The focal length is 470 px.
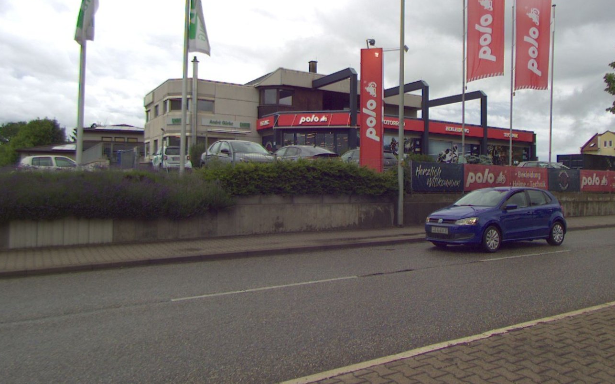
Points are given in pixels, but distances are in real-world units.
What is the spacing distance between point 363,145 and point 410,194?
87.2 inches

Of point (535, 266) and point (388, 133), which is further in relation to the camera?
point (388, 133)

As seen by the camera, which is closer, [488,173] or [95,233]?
[95,233]

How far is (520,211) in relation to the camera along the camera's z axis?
10.9m

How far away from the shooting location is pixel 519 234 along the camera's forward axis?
1088cm

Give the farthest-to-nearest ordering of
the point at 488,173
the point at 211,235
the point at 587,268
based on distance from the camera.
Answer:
the point at 488,173
the point at 211,235
the point at 587,268

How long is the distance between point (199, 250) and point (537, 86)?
15.9 m

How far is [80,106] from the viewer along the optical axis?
37.7 ft

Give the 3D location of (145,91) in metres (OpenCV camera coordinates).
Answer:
(-14.26, -8.58, 41.65)

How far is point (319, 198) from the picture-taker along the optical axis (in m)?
13.9

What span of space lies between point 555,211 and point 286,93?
33.4 meters

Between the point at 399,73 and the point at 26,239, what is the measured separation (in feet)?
35.9

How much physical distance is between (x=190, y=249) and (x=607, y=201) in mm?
20362

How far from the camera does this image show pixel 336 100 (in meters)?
44.4

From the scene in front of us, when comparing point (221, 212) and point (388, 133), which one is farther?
point (388, 133)

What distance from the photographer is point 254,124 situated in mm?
38587

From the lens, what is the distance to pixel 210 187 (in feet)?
38.7

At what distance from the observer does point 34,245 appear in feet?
33.1

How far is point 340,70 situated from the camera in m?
34.7

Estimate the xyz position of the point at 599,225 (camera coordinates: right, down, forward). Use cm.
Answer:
(1055, 115, 1674)

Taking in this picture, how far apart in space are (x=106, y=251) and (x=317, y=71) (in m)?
31.8

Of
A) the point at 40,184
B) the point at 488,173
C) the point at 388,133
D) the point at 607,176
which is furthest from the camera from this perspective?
the point at 388,133

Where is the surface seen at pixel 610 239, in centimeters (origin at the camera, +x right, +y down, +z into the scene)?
(791, 118, 1214)
